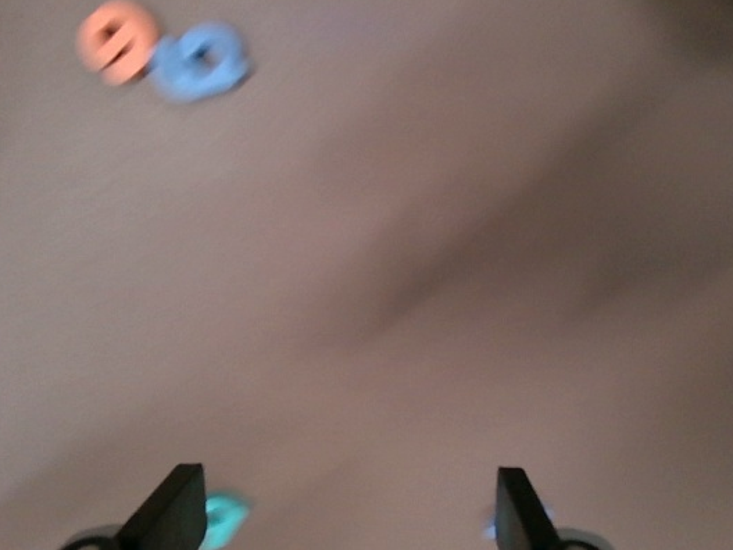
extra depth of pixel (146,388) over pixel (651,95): 4.1cm.
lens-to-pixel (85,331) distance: 26.3cm.
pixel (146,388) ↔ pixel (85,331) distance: 4.0cm.
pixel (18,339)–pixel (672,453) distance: 34.5cm.
